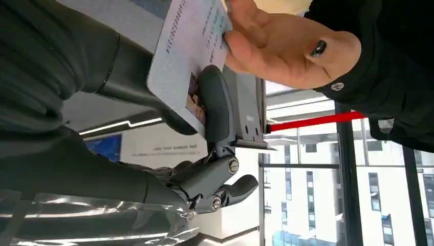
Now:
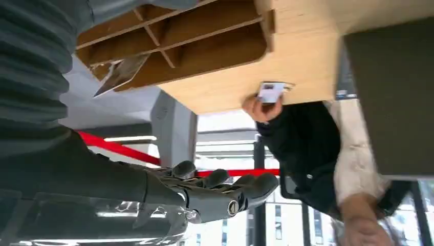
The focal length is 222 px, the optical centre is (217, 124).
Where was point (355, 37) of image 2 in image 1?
out of view
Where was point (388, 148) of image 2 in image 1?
out of view
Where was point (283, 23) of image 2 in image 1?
out of view
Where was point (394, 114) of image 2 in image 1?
out of view
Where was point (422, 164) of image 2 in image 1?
out of view
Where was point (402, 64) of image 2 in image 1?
out of view
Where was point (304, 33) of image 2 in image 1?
out of view
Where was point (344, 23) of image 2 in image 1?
out of view
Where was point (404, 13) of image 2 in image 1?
out of view
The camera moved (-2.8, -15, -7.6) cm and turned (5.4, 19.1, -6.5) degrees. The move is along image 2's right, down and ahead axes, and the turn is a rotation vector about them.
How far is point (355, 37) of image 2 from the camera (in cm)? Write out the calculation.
Match in image 1: out of view, so can't triangulate
Depth by eye ≈ 35.0 cm
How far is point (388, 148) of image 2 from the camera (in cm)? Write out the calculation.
Match in image 1: out of view, so can't triangulate
Depth by eye ≈ 21.7 cm
